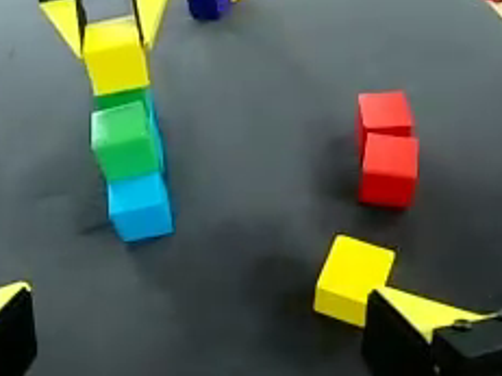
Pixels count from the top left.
If this photo were printed on thin paper and held up to a light, would the small red cube near x=390, y=157 look to the left or right of the green cube near x=120, y=131 when seen from the front?
right
From the camera's perspective, is 'to the left of the green cube near x=120, y=131' a wrong description of where the yellow cube near x=357, y=268 is?
yes
Should a centred tool travel away from or towards the right side of the frame to grab the small red cube near x=390, y=157?
towards
